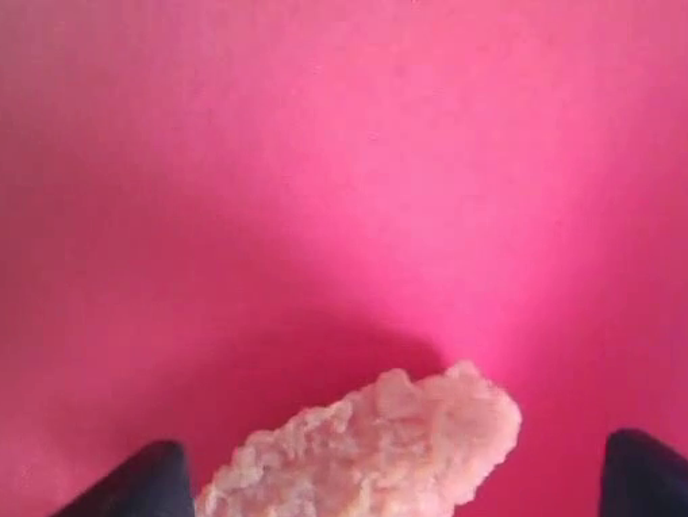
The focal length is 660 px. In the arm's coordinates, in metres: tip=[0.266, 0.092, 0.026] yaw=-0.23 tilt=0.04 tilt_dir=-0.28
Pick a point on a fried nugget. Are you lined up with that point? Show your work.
Fried nugget: at (361, 474)
Spot straight below the gripper: (389, 431)
Error right in the picture: about -0.005 m
Error up in the picture: about -0.007 m
Picture right, in the arm's axes = (cos(yaw), sin(yaw)) = (cos(-0.23), sin(-0.23)) = (0.974, -0.228)
Picture up, in the arm's axes = (-sin(yaw), cos(yaw)) = (0.228, 0.974)
Move = error right * picture right + error up * picture up = -0.005 * (0.974, -0.228) + (-0.007) * (0.228, 0.974) = (-0.006, -0.006) m
New position = tip + move = (0.266, 0.092) + (-0.006, -0.006) = (0.260, 0.086) m
Length of the move = sqrt((-0.006)^2 + (-0.006)^2) = 0.008 m
Lined up (within 0.02 m)? 0.008 < 0.02, so yes
